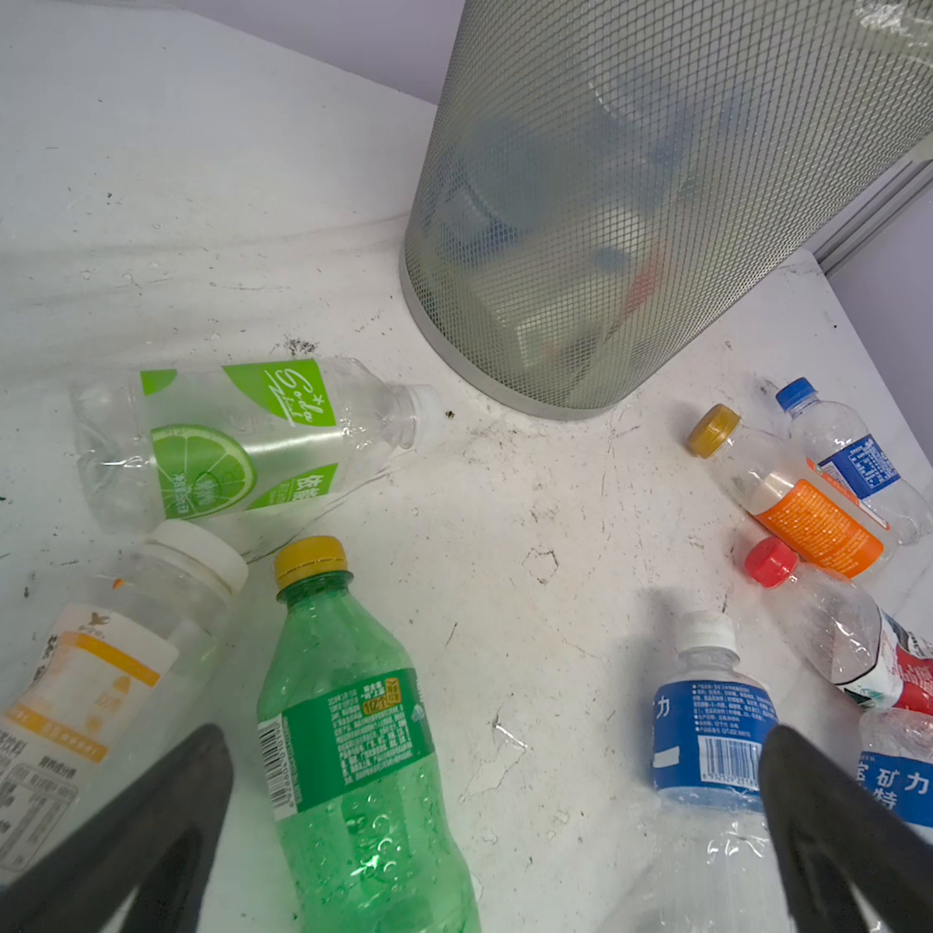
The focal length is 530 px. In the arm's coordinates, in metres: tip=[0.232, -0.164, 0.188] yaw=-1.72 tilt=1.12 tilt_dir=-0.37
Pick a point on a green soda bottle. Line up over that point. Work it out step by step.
Green soda bottle: pixel (360, 759)
Spot straight below the gripper: (358, 804)
Gap right in the image ~ -0.002 m
Gap up in the image ~ 0.013 m
Image right, in the arm's axes = (cos(yaw), sin(yaw)) = (cos(-1.72), sin(-1.72)) = (-0.149, -0.989)
Image up, in the arm's axes = (-sin(yaw), cos(yaw)) = (0.989, -0.149)
Move = gap right * image right + gap up * image up = -0.002 * (-0.149, -0.989) + 0.013 * (0.989, -0.149) = (0.013, 0.000) m
Target = tip + move = (0.232, -0.164) + (0.013, 0.000) = (0.245, -0.164) m
Length of the move = sqrt(0.013**2 + 0.000**2) = 0.013 m
Lined up before the move (within 0.02 m)? 0.013 < 0.02, so yes
